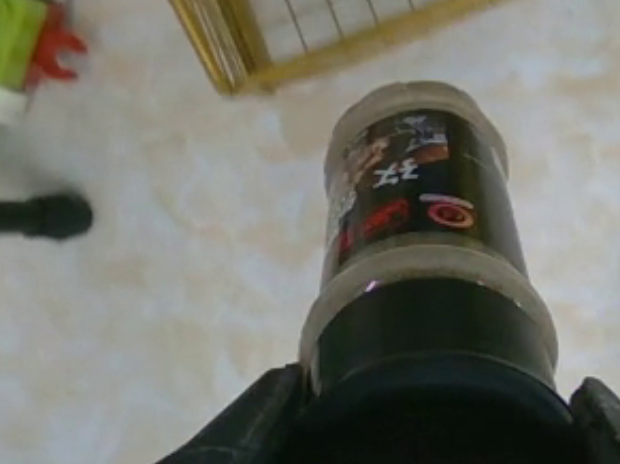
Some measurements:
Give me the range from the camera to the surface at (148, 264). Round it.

38 cm from the camera.

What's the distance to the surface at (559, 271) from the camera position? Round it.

Looks like 37 cm.

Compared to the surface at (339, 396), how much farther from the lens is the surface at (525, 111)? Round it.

Close to 24 cm.

